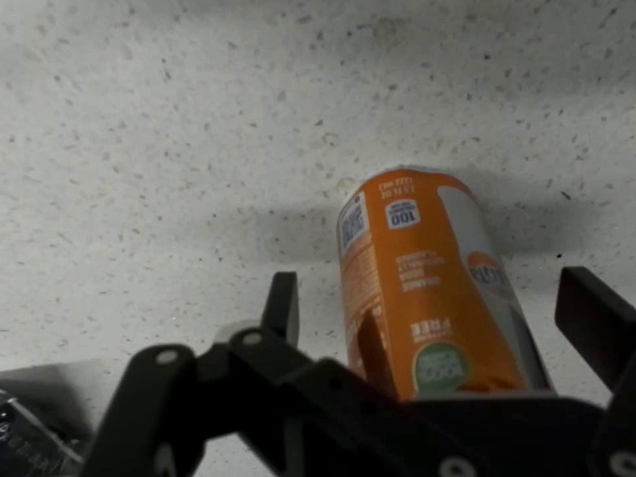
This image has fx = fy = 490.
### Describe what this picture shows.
An orange drink can lies on a pale speckled surface between the dark fingers of a gripper, with part of a shiny black package at the lower left.

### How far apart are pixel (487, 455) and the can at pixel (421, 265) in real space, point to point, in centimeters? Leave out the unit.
6.8

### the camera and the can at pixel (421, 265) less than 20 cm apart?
Yes

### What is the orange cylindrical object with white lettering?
A drink can

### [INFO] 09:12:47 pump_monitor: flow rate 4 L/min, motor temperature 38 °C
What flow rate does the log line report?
4 L/min

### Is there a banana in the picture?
No, there is no banana in the picture.

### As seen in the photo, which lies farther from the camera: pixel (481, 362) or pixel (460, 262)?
pixel (460, 262)

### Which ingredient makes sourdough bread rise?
Sourdough starter

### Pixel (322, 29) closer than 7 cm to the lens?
No

